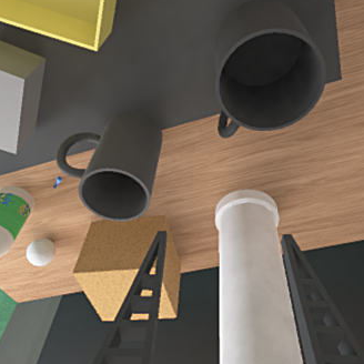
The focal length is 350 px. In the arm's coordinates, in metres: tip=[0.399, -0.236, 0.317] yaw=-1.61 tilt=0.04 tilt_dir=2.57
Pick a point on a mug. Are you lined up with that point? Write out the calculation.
Mug: pixel (122, 153)
Spot straight below the gripper: (217, 25)
Gap right in the image ≈ -0.091 m
Gap up in the image ≈ -0.102 m
Image right, in the arm's axes = (cos(yaw), sin(yaw)) = (cos(-1.61), sin(-1.61)) = (-0.039, -0.999)
Image up, in the arm's axes = (-sin(yaw), cos(yaw)) = (0.999, -0.039)
Move = gap right * image right + gap up * image up = -0.091 * (-0.039, -0.999) + (-0.102) * (0.999, -0.039) = (-0.098, 0.095) m
Target = tip + move = (0.399, -0.236) + (-0.098, 0.095) = (0.301, -0.141) m
Length of the move = sqrt((-0.098)^2 + 0.095^2) = 0.136 m
Lined up (within 0.02 m)? 0.136 >= 0.02, so no
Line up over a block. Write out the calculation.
Block: pixel (2, 94)
Spot straight below the gripper: (217, 25)
Gap right in the image ≈ -0.212 m
Gap up in the image ≈ -0.056 m
Image right, in the arm's axes = (cos(yaw), sin(yaw)) = (cos(-1.61), sin(-1.61)) = (-0.039, -0.999)
Image up, in the arm's axes = (-sin(yaw), cos(yaw)) = (0.999, -0.039)
Move = gap right * image right + gap up * image up = -0.212 * (-0.039, -0.999) + (-0.056) * (0.999, -0.039) = (-0.048, 0.214) m
Target = tip + move = (0.399, -0.236) + (-0.048, 0.214) = (0.351, -0.022) m
Length of the move = sqrt((-0.048)^2 + 0.214^2) = 0.219 m
Lined up to begin with (within 0.02 m)? 0.219 >= 0.02, so no
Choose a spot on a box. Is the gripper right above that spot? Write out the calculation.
Box: pixel (120, 263)
Spot straight below the gripper: (217, 25)
Gap right in the image ≈ -0.116 m
Gap up in the image ≈ -0.284 m
Image right, in the arm's axes = (cos(yaw), sin(yaw)) = (cos(-1.61), sin(-1.61)) = (-0.039, -0.999)
Image up, in the arm's axes = (-sin(yaw), cos(yaw)) = (0.999, -0.039)
Move = gap right * image right + gap up * image up = -0.116 * (-0.039, -0.999) + (-0.284) * (0.999, -0.039) = (-0.279, 0.127) m
Target = tip + move = (0.399, -0.236) + (-0.279, 0.127) = (0.120, -0.109) m
Length of the move = sqrt((-0.279)^2 + 0.127^2) = 0.307 m
Lined up (within 0.02 m)? 0.307 >= 0.02, so no
